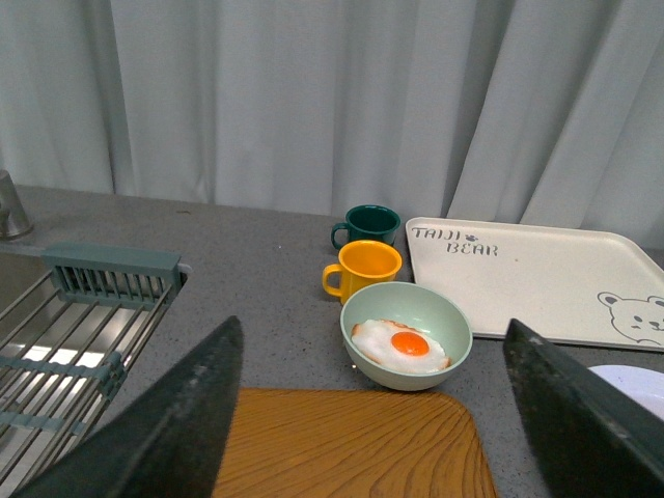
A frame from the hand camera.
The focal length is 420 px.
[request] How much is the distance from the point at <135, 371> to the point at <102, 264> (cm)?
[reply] ~22.1 cm
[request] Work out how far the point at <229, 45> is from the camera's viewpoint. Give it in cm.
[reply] That's 57.8 cm.
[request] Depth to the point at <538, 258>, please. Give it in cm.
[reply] Its depth is about 63.7 cm.
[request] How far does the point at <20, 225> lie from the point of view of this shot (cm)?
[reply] Roughly 62.0 cm.
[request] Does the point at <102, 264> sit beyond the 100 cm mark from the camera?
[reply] Nope
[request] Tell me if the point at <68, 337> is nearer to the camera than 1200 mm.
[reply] Yep
